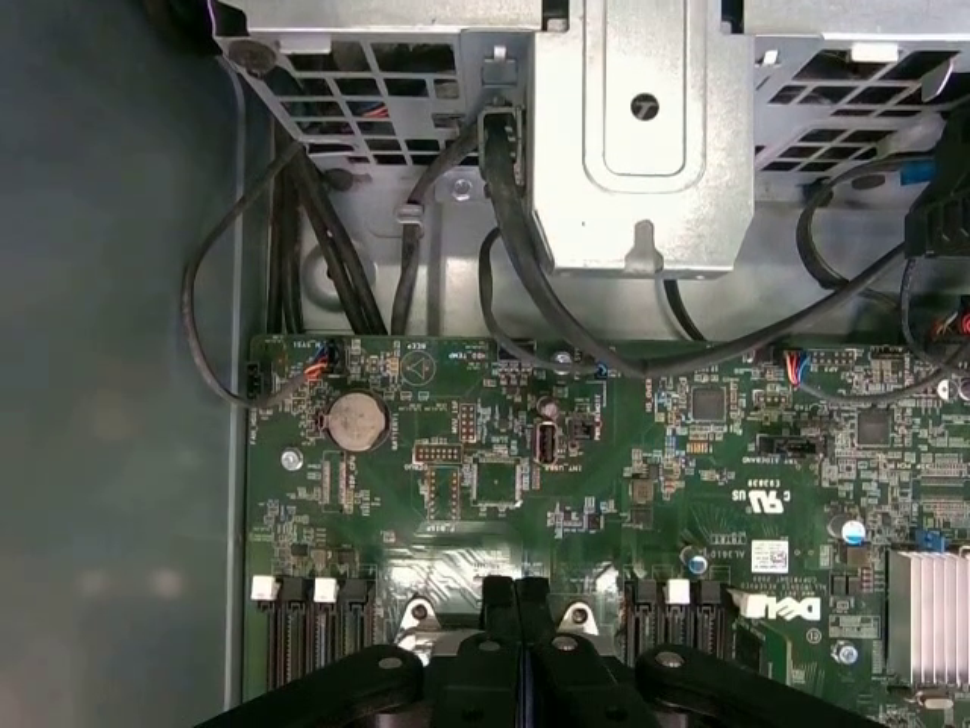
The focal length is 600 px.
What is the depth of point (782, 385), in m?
0.210
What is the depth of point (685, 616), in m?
0.204
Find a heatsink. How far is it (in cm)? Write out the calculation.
Position in the image: (929, 608)
Opposite edges: (928, 552), (928, 686)
Apparent span = 686 - 552 = 134 px
Real span ≈ 4.5 cm
Depth = focal length · real span / apparent span = 600 · 4.5 / 134 = 20.1 cm
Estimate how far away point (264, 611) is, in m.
0.209
